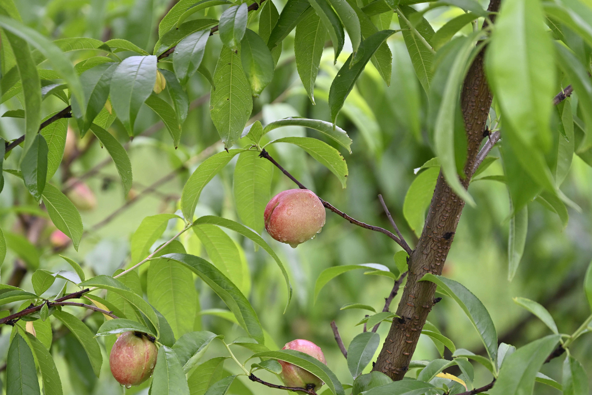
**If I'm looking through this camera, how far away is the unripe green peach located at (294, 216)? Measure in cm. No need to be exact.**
60cm.

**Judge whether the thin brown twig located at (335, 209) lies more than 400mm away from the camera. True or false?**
True.

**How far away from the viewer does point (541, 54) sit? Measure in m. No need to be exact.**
0.40m.

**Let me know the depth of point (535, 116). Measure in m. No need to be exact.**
0.39m.

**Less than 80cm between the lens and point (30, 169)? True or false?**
True.

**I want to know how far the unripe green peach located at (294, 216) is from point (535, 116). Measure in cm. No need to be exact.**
25cm.

